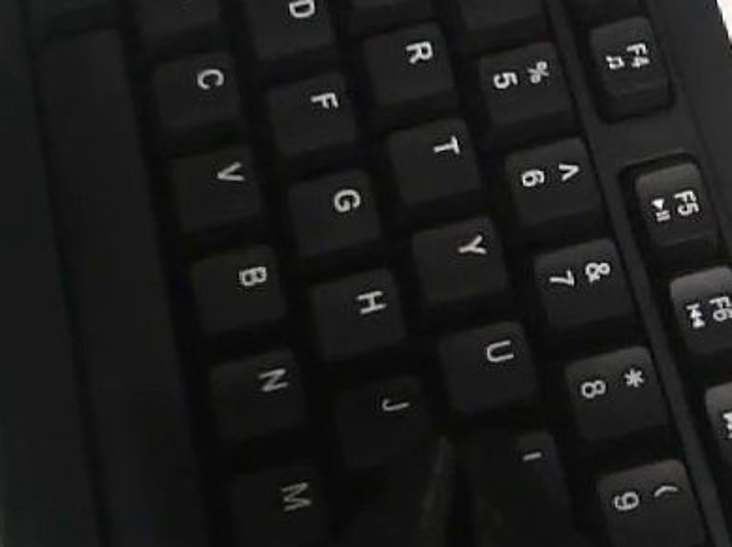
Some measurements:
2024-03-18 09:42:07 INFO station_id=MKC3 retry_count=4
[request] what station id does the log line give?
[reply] MKC3
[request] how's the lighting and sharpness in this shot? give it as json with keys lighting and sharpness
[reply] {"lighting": "dim", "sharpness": "a bit soft"}
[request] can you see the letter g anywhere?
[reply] yes, you can
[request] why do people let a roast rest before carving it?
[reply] resting helps the meat hold on to more of its juices when it's cut.
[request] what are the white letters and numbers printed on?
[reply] black keyboard keys
[request] Say the depth of the keyboard located at x=318, y=158. Answer in inches. Digits only.
[reply] 6.5
